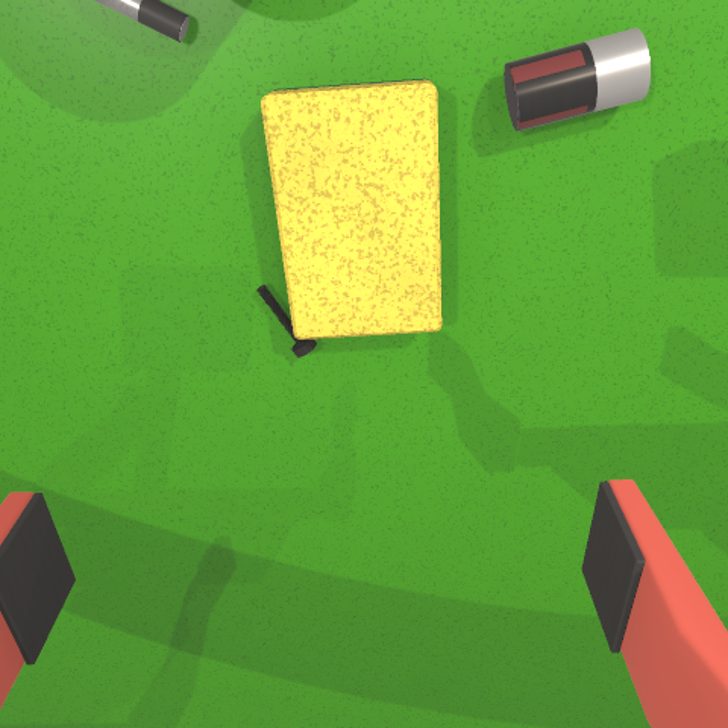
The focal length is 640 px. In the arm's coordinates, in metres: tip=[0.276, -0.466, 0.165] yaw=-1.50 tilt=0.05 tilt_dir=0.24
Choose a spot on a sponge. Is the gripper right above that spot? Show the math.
Sponge: pixel (357, 205)
Where the gripper would land: (355, 231)
Offset right in the picture ≈ 0.001 m
Offset up in the picture ≈ 0.011 m
Picture right, in the arm's axes = (cos(yaw), sin(yaw)) = (cos(-1.50), sin(-1.50)) = (0.071, -0.997)
Picture up, in the arm's axes = (-sin(yaw), cos(yaw)) = (0.997, 0.071)
Move = offset right × picture right + offset up × picture up = 0.001 × (0.071, -0.997) + 0.011 × (0.997, 0.071) = (0.011, 0.000) m
Target = tip + move = (0.276, -0.466) + (0.011, 0.000) = (0.287, -0.466) m
Distance to move = √(0.011² + 0.000²) = 0.011 m
Lined up (within 0.02 m)? 0.011 < 0.02, so yes
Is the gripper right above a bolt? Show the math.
Bolt: pixel (284, 319)
Where the gripper would land: (355, 231)
Offset right in the picture ≈ -0.036 m
Offset up in the picture ≈ -0.048 m
Picture right, in the arm's axes = (cos(yaw), sin(yaw)) = (cos(-1.50), sin(-1.50)) = (0.071, -0.997)
Picture up, in the arm's axes = (-sin(yaw), cos(yaw)) = (0.997, 0.071)
Move = offset right × picture right + offset up × picture up = -0.036 × (0.071, -0.997) + (-0.048) × (0.997, 0.071) = (-0.050, 0.032) m
Target = tip + move = (0.276, -0.466) + (-0.050, 0.032) = (0.226, -0.434) m
Distance to move = √((-0.050)² + 0.032²) = 0.059 m
Lined up (within 0.02 m)? 0.059 ≥ 0.02, so no
